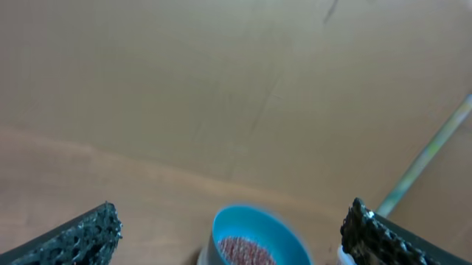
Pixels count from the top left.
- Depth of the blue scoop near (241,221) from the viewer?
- about 437 millimetres
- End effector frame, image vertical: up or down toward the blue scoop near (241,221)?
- down
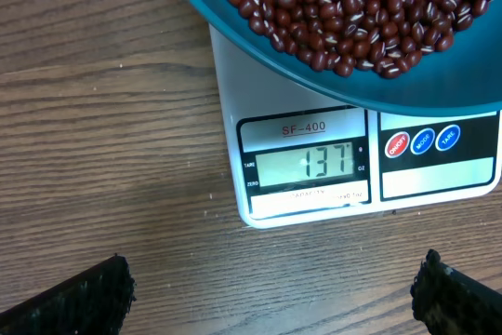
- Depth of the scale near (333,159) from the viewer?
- about 163 millimetres
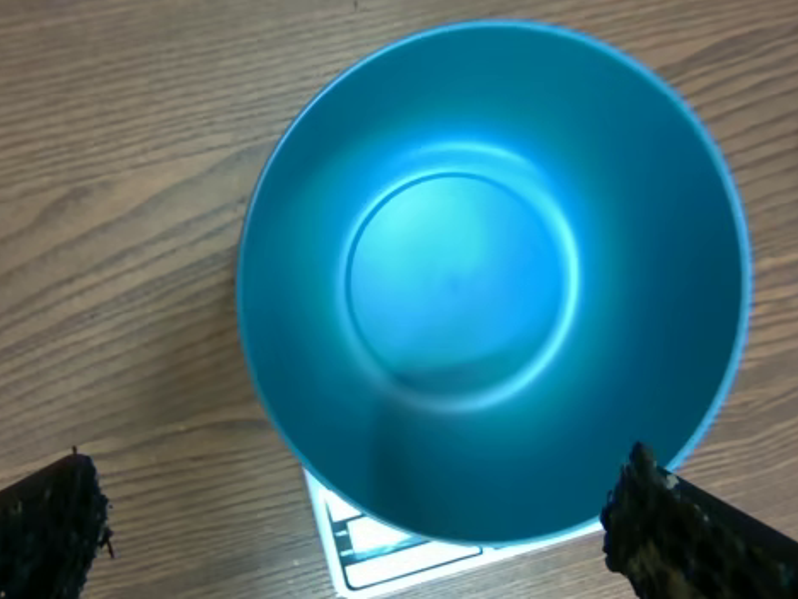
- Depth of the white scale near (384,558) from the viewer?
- about 264 millimetres
